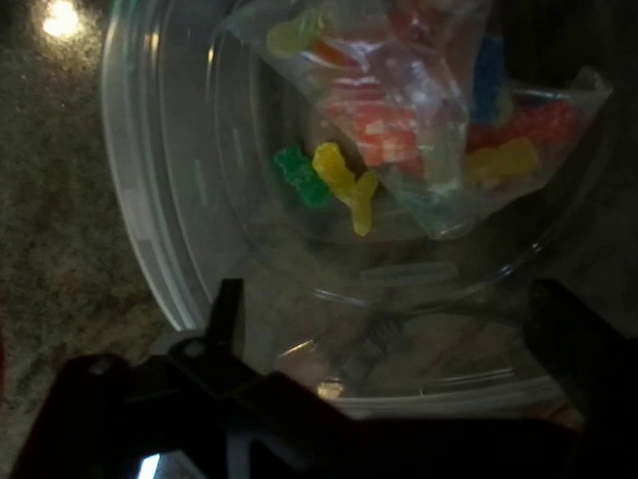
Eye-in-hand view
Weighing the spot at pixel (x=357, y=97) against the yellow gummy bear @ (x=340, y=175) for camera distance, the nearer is the spot at pixel (x=357, y=97).
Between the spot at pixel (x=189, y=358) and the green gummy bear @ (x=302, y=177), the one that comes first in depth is the spot at pixel (x=189, y=358).
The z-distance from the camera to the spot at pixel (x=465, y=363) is 27.4 centimeters.
